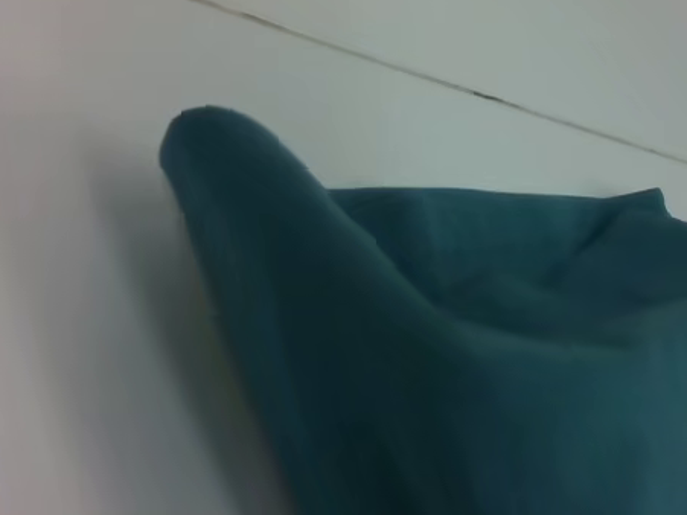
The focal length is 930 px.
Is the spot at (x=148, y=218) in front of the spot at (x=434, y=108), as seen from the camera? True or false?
true
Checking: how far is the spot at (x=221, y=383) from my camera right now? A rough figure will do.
about 225 mm
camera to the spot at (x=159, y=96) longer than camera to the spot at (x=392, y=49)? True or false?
false
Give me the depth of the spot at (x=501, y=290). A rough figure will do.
about 296 mm
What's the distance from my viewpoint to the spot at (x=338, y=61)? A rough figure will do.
about 324 mm
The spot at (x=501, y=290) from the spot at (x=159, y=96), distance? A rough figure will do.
about 121 mm
